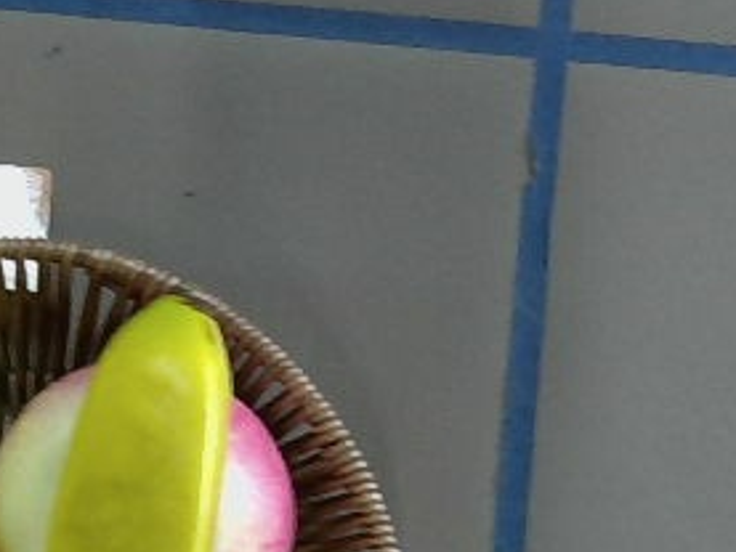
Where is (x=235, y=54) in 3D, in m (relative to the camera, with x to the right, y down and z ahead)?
(-0.043, -0.072, 0.403)

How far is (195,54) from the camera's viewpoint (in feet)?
1.320

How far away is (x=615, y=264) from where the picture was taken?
15.80 inches

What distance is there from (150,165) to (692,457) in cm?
19.3

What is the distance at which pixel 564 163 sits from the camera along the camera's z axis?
406 mm

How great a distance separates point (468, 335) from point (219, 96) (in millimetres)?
111

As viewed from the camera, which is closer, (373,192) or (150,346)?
(150,346)

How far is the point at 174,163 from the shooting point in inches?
15.59

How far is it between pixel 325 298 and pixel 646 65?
4.99 inches

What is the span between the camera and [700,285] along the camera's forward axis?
1.320 ft

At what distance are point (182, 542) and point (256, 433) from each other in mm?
69

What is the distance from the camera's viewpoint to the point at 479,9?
412 millimetres

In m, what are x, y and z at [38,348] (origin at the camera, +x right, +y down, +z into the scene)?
(-0.100, 0.022, 0.366)

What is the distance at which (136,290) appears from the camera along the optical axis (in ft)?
1.138

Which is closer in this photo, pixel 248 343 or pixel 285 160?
pixel 248 343

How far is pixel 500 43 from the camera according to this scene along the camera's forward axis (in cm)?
41.1

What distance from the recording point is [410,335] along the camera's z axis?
39.2 centimetres

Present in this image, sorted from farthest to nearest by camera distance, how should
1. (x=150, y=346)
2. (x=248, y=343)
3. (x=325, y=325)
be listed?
(x=325, y=325) → (x=248, y=343) → (x=150, y=346)

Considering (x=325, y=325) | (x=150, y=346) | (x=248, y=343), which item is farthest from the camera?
(x=325, y=325)

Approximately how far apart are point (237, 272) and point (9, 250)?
78 mm

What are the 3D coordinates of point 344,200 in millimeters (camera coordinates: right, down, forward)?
(-8, -24, 398)

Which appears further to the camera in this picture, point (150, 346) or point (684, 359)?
point (684, 359)

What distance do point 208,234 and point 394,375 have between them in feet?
0.244
